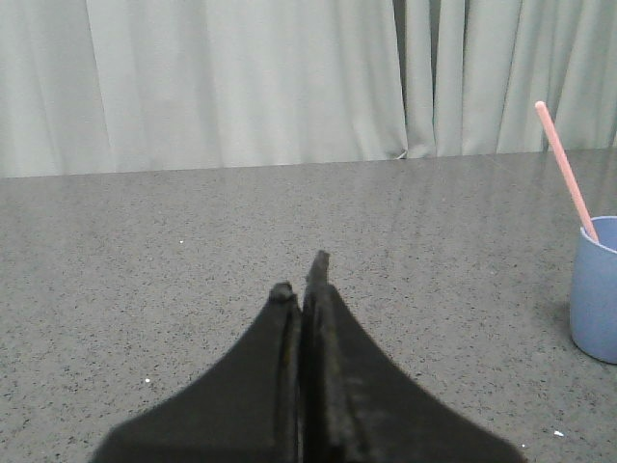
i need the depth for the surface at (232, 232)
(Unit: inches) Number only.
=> 24.3
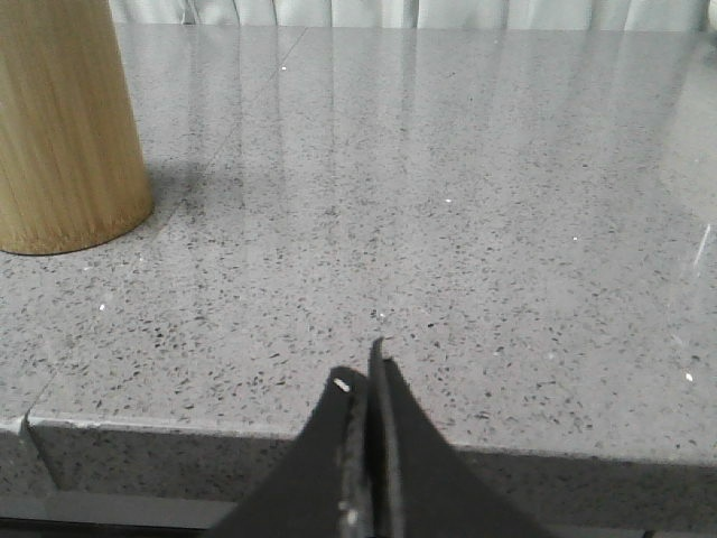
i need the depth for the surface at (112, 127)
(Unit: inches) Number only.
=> 10.1
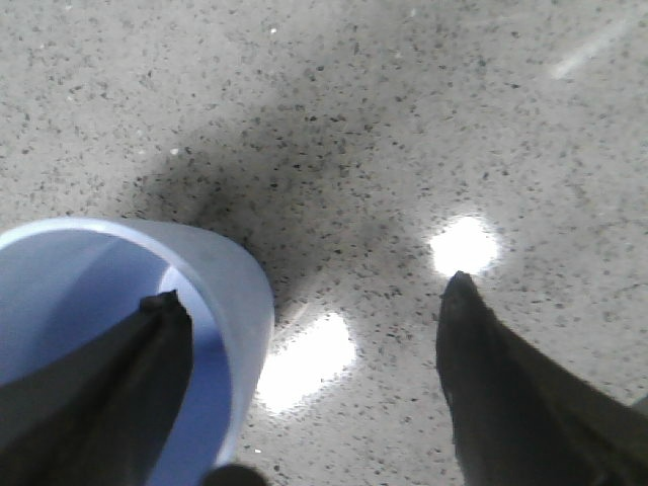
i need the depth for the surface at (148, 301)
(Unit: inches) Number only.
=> 3.9
